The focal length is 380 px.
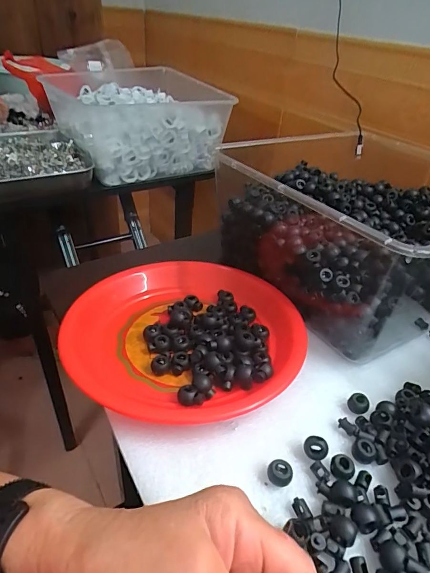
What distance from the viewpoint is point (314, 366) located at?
0.370 metres

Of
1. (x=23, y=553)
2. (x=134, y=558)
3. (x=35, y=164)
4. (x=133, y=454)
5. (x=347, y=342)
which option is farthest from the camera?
(x=35, y=164)

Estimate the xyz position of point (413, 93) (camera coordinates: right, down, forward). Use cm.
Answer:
(39.5, -38.3, 75.3)

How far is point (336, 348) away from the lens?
37.9 centimetres

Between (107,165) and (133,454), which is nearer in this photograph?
(133,454)

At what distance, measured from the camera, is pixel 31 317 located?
0.964 m

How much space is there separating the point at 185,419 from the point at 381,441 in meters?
0.156

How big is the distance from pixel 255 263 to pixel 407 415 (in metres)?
0.231

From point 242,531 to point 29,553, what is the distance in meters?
0.107

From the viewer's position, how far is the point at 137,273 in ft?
1.458

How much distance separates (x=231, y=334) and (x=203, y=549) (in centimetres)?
22.4

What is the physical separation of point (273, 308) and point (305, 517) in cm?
20.0

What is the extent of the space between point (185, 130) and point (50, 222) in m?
0.340

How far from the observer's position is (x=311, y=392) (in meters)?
0.344

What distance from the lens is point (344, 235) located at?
424 mm

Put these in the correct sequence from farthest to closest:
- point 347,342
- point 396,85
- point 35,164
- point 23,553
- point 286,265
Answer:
point 396,85
point 35,164
point 286,265
point 347,342
point 23,553

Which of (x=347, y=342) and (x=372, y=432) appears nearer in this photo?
(x=372, y=432)

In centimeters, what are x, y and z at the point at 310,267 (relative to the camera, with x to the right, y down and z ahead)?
(9.5, -1.9, 38.0)

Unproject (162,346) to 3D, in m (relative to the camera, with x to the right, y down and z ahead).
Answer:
(-0.050, 0.057, 0.358)

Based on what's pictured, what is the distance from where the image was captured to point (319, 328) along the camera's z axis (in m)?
0.398

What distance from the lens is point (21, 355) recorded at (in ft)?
4.101

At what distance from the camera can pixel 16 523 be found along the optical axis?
19.7 centimetres

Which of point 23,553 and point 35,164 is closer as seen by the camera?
point 23,553
